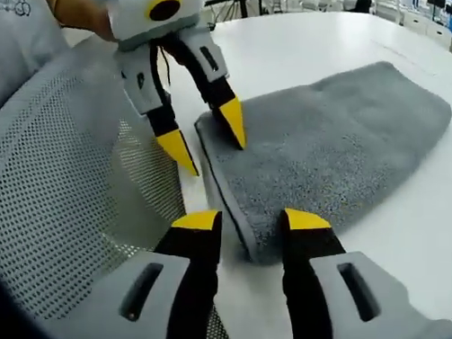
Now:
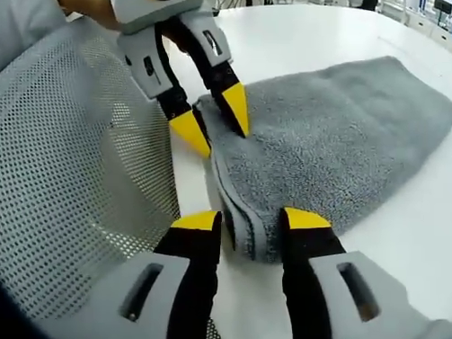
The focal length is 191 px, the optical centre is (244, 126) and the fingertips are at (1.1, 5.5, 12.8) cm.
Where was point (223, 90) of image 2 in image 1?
[220, 105]
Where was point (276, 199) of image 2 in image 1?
[274, 204]
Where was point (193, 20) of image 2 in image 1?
[190, 37]
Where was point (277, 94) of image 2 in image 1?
[272, 109]
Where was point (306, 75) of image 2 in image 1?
[301, 88]
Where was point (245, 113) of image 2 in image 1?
[242, 127]
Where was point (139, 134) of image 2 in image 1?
[143, 149]
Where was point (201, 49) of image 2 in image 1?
[199, 65]
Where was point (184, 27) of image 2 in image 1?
[182, 43]
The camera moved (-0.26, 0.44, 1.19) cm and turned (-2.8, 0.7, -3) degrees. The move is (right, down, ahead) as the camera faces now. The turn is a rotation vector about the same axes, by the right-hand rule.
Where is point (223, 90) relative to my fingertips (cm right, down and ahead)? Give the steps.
Same point in image 1: (220, 105)
Lens distortion: small
Without the rotation = (220, 105) rotated by (2.8, -0.7, 3) degrees = (219, 94)
Parallax in x = 219 − 223 = -4 px, too small to triangulate
Depth ≈ 16.0 cm
Right of the camera ≈ -1.9 cm
Down from the camera ≈ -3.1 cm
From the fingertips = (right, down, depth) − fingertips = (-1.9, -3.1, 16.0) − (1.1, 5.5, 12.8) = (-3.0, -8.6, 3.2) cm
Between the fingers? no
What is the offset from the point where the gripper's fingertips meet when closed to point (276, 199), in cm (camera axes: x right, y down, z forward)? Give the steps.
Same point in image 1: (274, 204)
Lens distortion: small
Without the rotation = (274, 204) rotated by (2.8, -0.7, 3) degrees = (267, 195)
Parallax in x = 267 − 276 = -9 px, too small to triangulate
Depth ≈ 12.5 cm
Right of the camera ≈ 2.2 cm
Down from the camera ≈ 5.1 cm
From the fingertips = (right, down, depth) − fingertips = (2.2, 5.1, 12.5) − (1.1, 5.5, 12.8) = (1.1, -0.4, -0.3) cm
Between the fingers? yes
